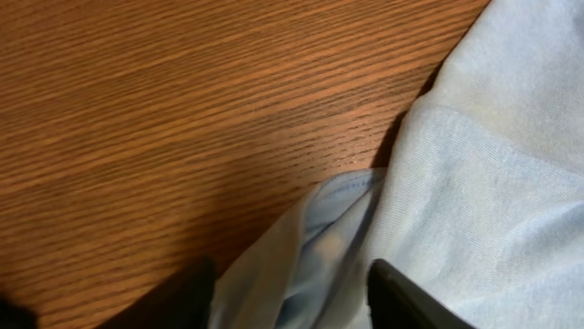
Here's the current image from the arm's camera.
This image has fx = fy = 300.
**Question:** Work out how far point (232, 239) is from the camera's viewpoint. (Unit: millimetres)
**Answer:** 138 millimetres

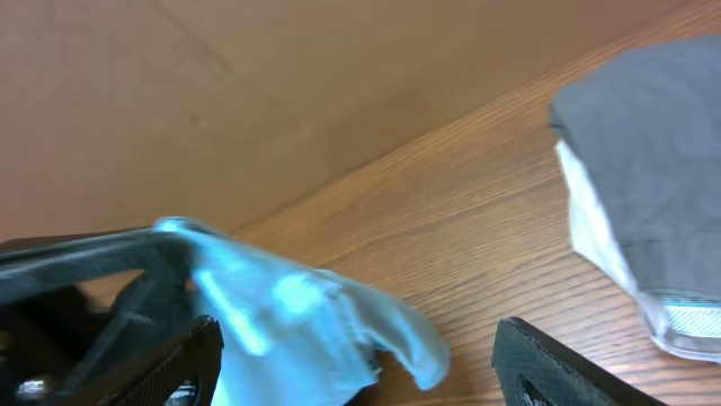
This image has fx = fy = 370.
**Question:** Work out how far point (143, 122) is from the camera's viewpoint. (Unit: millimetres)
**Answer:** 507 millimetres

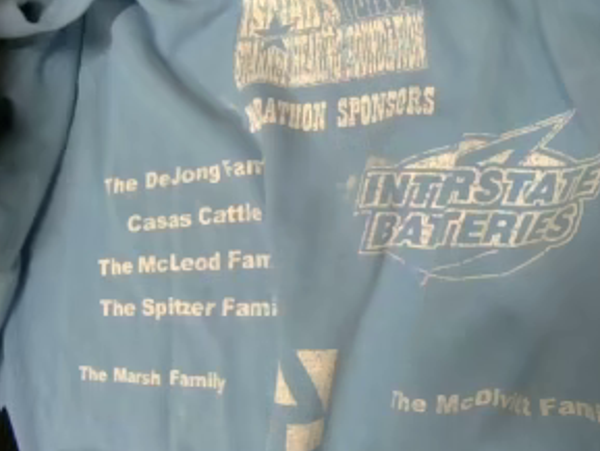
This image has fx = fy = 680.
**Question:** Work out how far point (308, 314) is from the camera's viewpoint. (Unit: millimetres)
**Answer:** 292 millimetres

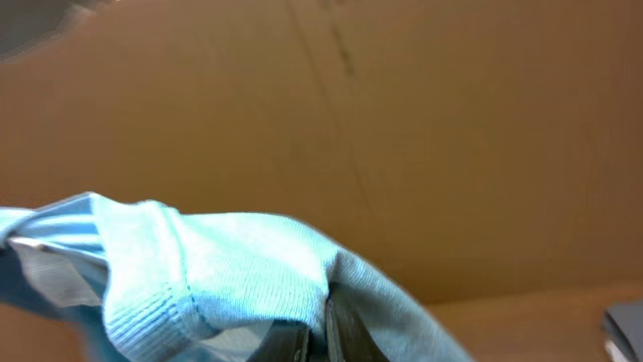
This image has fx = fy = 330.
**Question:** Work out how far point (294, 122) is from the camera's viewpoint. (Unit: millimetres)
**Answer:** 552 millimetres

